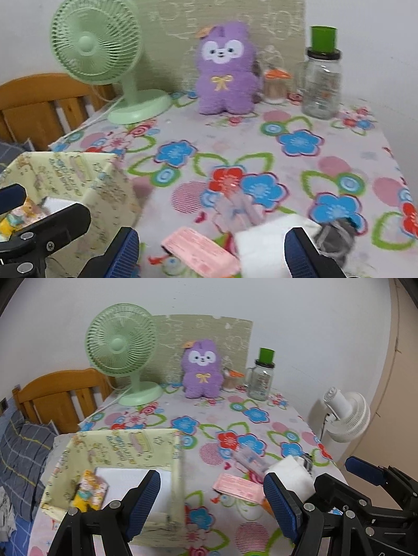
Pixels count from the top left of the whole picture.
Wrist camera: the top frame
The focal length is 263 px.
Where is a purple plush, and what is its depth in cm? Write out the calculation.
Position in the image: (226, 68)
Opposite edges: (197, 68), (254, 68)
Size in pixels = 254 - 197 = 57 px
Actual size ≈ 12.2 cm
Depth = focal length × actual size / size in pixels = 263 × 12.2 / 57 = 56.3 cm
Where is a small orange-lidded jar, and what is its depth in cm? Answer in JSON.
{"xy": [273, 83], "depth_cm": 54.7}
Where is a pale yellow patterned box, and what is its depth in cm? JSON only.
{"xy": [111, 196], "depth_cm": 28.0}
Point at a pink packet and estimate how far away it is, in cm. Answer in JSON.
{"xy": [200, 251], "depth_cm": 27.9}
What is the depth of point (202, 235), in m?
0.301
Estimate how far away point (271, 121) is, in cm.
51.8
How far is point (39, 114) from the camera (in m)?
0.866
